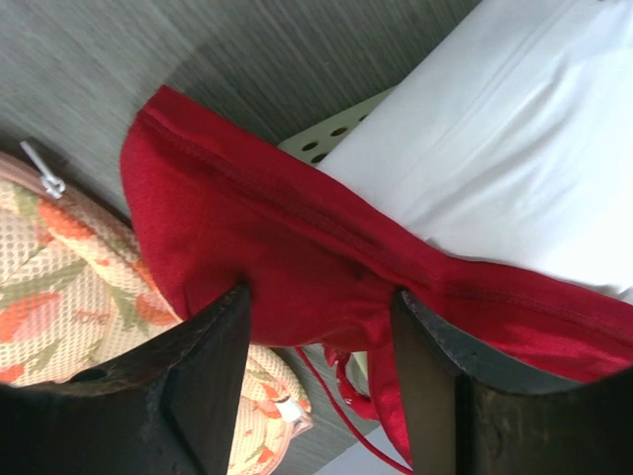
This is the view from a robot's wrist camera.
Input: Would a small pan to the left move the laundry bag near (x=41, y=301) closer to the edge of the picture?
Output: no
Input: After turning this image 90 degrees to the left, is the laundry bag near (x=41, y=301) in the bottom or top half?
Output: bottom
